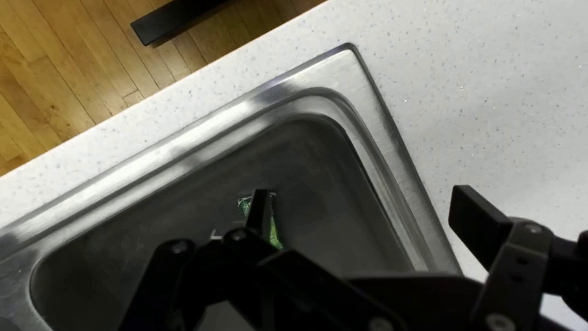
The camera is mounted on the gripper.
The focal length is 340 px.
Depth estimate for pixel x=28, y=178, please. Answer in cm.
30.2 cm
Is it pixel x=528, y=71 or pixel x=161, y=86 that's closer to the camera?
pixel x=528, y=71
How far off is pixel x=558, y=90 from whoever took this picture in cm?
38.6 cm
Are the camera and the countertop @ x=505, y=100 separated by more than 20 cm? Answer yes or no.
yes
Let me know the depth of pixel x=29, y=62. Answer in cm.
101.9 cm
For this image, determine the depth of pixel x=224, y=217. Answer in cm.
47.3 cm
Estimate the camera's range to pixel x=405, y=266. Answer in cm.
41.4 cm
